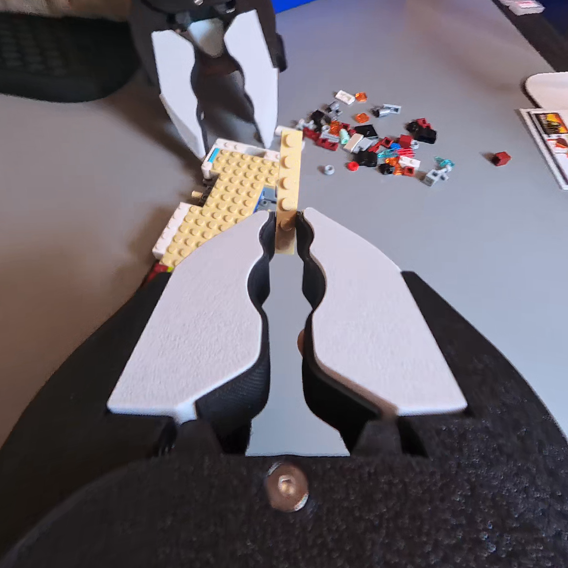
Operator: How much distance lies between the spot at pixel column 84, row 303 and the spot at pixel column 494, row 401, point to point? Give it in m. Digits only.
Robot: 0.223
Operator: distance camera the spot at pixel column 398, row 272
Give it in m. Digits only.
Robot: 0.095
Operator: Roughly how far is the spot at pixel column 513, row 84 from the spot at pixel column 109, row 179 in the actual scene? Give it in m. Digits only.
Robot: 0.393
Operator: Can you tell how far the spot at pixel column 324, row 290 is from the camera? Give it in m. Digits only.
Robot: 0.090
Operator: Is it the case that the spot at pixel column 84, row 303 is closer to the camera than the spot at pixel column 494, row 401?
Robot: No.
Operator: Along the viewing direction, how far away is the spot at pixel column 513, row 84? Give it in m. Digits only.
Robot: 0.337
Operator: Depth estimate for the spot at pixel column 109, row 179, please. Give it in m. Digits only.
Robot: 0.265
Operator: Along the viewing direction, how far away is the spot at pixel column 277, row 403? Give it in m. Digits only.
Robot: 0.202
